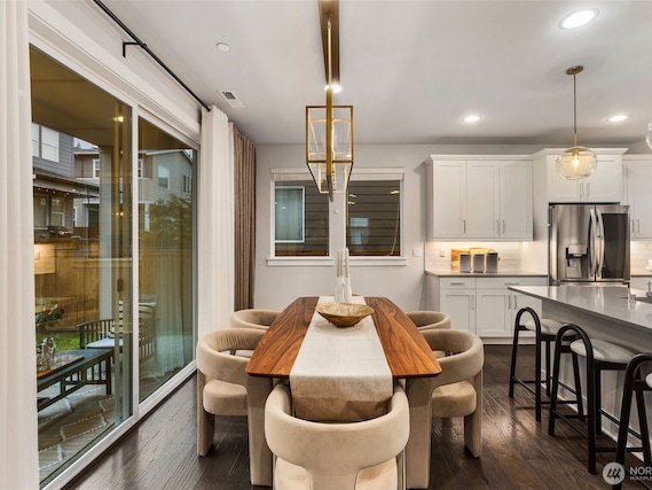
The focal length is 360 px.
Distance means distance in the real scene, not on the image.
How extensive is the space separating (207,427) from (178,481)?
1.00 feet

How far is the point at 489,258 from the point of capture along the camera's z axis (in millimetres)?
4544

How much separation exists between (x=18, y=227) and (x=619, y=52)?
148 inches

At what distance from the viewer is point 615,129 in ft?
13.7

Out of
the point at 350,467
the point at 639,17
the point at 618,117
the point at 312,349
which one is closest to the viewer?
the point at 350,467

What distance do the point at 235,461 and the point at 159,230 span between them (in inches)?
75.4

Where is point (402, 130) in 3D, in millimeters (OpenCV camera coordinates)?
(949, -1406, 4321)

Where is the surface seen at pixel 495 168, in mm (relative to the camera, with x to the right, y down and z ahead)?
(2215, -1000, 4533)

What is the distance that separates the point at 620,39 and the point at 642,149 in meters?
3.42

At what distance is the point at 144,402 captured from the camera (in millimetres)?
2768

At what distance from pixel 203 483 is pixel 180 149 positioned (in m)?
2.78

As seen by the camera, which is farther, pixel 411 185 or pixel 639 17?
pixel 411 185

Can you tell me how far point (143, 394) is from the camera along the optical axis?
2809mm

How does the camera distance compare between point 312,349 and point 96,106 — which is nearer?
point 312,349

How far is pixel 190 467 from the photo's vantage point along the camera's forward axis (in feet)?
6.89

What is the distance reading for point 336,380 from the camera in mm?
1463

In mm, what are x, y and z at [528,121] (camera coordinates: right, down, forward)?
(2328, -1418, 3969)

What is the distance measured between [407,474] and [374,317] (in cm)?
97

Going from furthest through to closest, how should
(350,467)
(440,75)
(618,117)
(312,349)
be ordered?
(618,117) → (440,75) → (312,349) → (350,467)

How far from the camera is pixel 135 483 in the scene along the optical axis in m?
1.97

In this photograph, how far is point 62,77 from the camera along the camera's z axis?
2008mm

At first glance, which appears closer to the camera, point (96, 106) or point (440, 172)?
point (96, 106)

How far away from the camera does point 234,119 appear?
4041 mm
